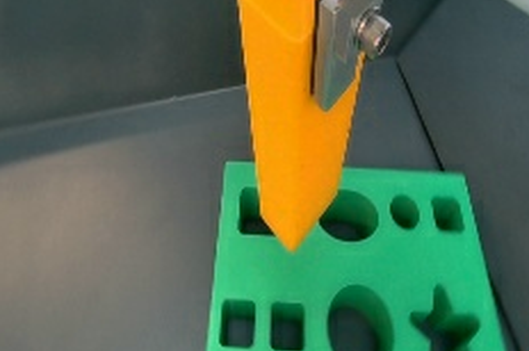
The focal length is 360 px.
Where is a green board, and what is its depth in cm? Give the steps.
Position in the image: (386, 308)
Edge pixels: (213, 291), (491, 291)
Size in pixels = 491 - 213 = 278 px
Actual size ≈ 22.8 cm
Distance = focal length * actual size / size in pixels = 360 * 22.8 / 278 = 29.5 cm
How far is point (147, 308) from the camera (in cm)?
32.5
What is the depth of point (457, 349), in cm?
28.8
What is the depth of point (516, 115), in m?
0.347
